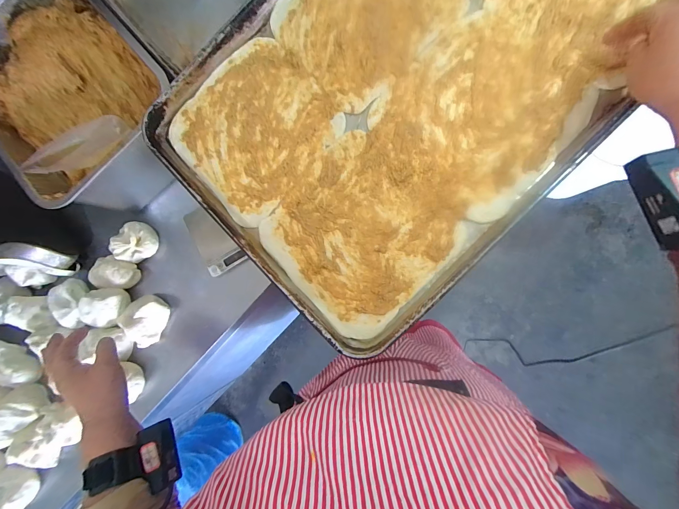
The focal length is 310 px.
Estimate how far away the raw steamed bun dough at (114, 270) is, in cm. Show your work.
Endpoints: (88, 273), (141, 275)
Real size: about 9.6 cm
Apparent size = sqrt((141 - 88)^2 + (275 - 273)^2) = 53 px
Depth = focal length * real size / apparent size = 310 * 9.6 / 53 = 56.2 cm
